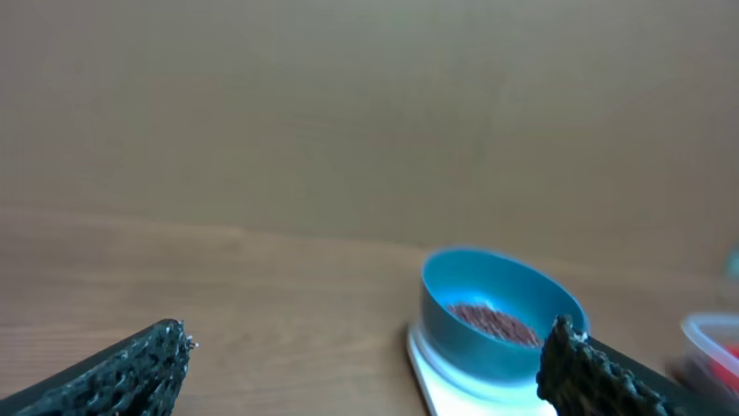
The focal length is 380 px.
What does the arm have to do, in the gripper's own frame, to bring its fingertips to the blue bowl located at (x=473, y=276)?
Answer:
Right 12.9 cm / down 21.0 cm / forward 31.3 cm.
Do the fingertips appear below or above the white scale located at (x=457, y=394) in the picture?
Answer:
Above.
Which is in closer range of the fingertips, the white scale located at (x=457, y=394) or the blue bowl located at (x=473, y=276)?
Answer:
The white scale.
